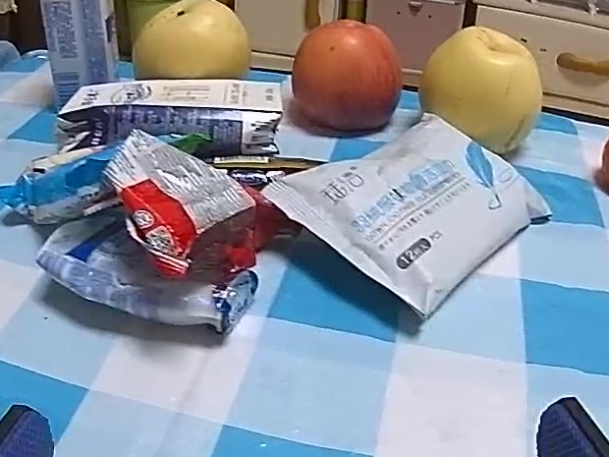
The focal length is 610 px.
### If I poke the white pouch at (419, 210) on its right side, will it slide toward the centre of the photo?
Yes.

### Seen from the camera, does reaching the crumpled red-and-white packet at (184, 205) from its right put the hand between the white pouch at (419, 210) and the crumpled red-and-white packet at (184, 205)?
Yes.

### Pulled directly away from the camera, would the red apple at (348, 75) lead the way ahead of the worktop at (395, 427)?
Yes.

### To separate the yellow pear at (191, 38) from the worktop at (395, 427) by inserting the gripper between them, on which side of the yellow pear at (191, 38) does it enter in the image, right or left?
Right.

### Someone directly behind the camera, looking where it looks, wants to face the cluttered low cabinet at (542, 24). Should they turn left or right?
Right.

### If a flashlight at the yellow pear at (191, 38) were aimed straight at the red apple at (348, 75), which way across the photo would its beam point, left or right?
Right.

